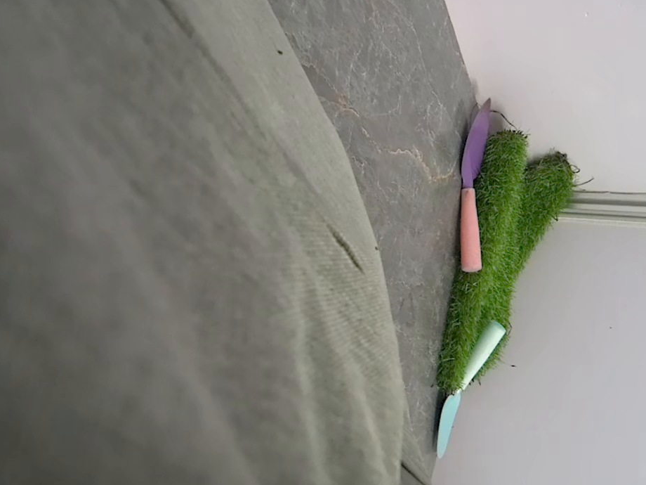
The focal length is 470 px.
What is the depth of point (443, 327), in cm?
64.6
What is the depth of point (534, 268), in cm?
80.1
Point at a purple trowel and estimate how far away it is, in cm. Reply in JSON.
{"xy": [471, 249], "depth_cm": 61.2}
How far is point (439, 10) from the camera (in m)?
0.503
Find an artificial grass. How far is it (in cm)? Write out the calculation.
Location: (508, 231)
Opposite edges: (457, 389), (531, 161)
Size in the image = √((531 − 457)² + (389 − 161)²) = 240 px
Real size ≈ 36.9 cm
Depth = focal length × real size / size in the image = 470 × 36.9 / 240 = 72.3 cm
